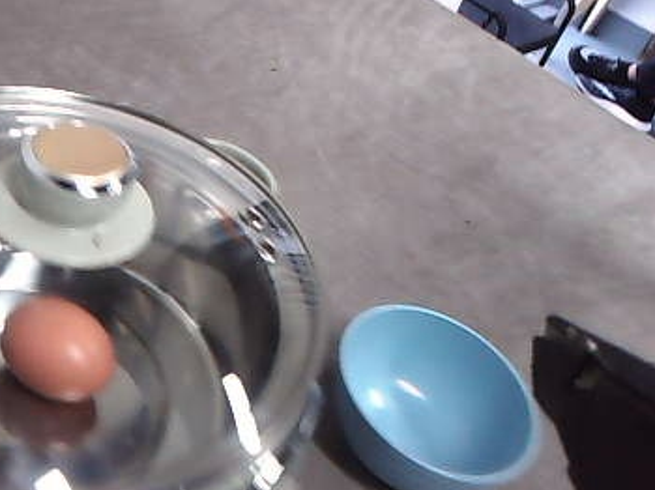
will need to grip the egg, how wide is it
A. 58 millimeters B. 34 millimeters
A
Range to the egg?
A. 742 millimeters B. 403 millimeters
B
